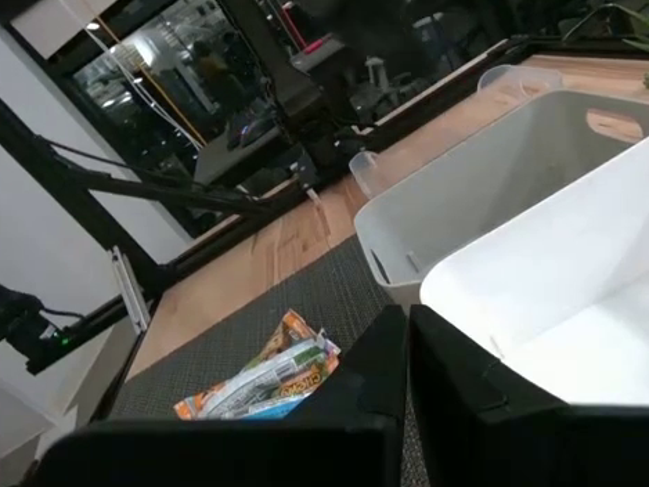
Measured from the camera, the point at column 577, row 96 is 32.2 cm away.
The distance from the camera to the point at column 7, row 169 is 248.2 cm.
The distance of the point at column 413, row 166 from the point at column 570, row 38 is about 30.1 cm.
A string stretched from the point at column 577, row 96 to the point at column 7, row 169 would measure 285.3 cm.
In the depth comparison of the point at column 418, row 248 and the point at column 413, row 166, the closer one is the point at column 418, row 248.
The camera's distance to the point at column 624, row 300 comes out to 25.5 cm.
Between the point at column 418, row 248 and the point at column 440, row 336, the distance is 31.7 cm.
